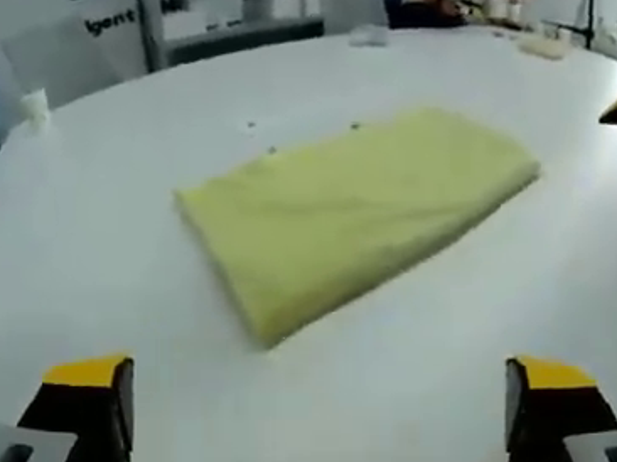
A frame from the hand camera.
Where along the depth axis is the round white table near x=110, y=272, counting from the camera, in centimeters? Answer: About 27.5 cm
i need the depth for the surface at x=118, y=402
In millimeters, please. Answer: About 78 mm
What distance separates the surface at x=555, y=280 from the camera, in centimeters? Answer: About 23.4 cm
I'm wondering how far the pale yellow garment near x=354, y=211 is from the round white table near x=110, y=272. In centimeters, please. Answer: About 21.8 cm
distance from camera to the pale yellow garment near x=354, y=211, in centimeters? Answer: About 29.8 cm
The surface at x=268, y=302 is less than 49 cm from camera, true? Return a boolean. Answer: True
